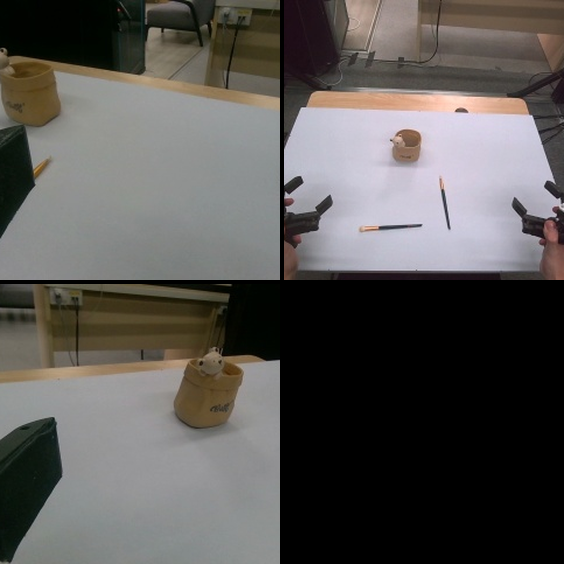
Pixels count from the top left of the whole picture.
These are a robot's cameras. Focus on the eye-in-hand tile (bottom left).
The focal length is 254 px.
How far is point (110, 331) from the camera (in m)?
1.61
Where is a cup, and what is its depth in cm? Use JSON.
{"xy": [209, 395], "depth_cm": 31.8}
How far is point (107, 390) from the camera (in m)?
0.40
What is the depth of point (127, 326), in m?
1.65
